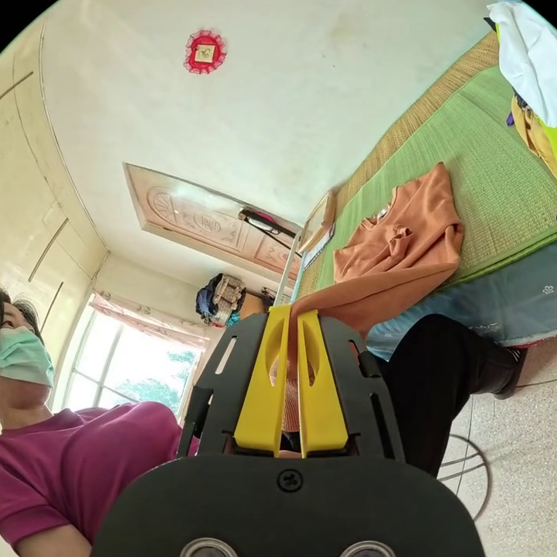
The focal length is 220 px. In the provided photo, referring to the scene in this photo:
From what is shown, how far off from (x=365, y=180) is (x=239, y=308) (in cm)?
239.4

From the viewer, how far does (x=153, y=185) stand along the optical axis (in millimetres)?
1921

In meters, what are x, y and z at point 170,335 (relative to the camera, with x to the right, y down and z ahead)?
(-1.787, 0.865, 3.213)

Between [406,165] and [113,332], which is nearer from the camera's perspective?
[406,165]

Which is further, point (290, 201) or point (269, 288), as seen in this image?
point (269, 288)

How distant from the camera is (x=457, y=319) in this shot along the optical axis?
39.8 centimetres

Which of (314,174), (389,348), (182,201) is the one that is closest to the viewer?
(389,348)

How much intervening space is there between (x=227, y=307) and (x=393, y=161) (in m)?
2.523

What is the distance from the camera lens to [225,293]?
2.887 metres

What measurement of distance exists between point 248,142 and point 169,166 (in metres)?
0.802

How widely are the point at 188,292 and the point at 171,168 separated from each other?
236.0cm

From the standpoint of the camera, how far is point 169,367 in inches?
130.78

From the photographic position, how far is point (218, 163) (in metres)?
1.551

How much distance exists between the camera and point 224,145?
139.5cm

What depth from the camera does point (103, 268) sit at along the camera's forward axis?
3.272 m

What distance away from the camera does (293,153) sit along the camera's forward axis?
133.9 cm

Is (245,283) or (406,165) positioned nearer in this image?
(406,165)

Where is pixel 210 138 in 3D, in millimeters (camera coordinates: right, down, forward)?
(-486, -1008, 1357)

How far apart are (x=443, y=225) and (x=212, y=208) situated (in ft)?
6.619

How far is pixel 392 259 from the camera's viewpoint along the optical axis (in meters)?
0.550

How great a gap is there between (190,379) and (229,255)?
89.16 inches

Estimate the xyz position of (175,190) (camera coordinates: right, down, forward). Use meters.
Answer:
(-1.002, -0.879, 1.938)

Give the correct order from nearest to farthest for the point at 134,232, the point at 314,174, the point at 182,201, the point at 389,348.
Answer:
the point at 389,348, the point at 314,174, the point at 182,201, the point at 134,232
